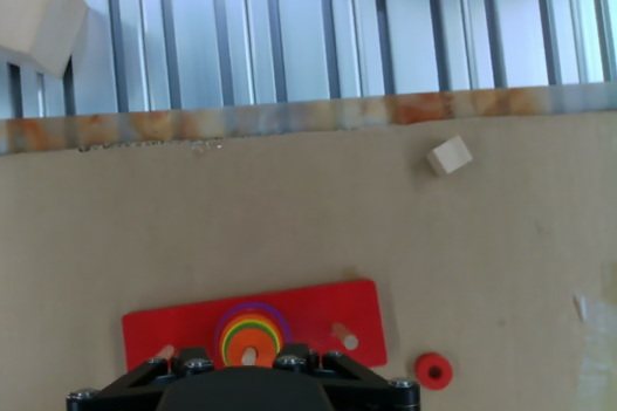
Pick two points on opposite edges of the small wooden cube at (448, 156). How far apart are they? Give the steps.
Actual size ~ 2.0 cm
Opposite edges: (441, 144), (456, 169)
Size in the image = sqrt((456 - 441)**2 + (169 - 144)**2) = 29 px
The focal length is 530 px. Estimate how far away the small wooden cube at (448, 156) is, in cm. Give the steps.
Distance = focal length * actual size / size in the image = 530 * 2.0 / 29 = 36.6 cm
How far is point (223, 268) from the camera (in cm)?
38.6
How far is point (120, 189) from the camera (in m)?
0.39
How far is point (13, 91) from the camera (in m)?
0.41
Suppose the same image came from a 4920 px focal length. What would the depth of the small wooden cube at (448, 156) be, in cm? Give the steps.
Distance = focal length * actual size / size in the image = 4920 * 2.0 / 29 = 339.3 cm
